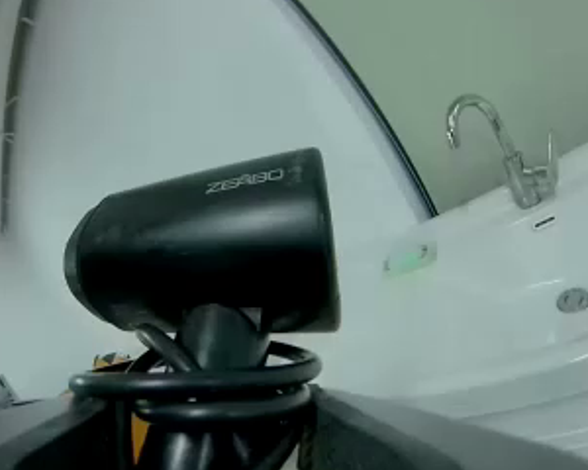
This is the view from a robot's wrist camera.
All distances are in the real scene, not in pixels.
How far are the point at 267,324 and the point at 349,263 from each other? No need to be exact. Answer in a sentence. I get 29 in.
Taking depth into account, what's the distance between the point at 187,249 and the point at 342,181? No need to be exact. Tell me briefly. Looks like 28 in.
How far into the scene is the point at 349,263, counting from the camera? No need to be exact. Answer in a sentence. It's 33 in away.
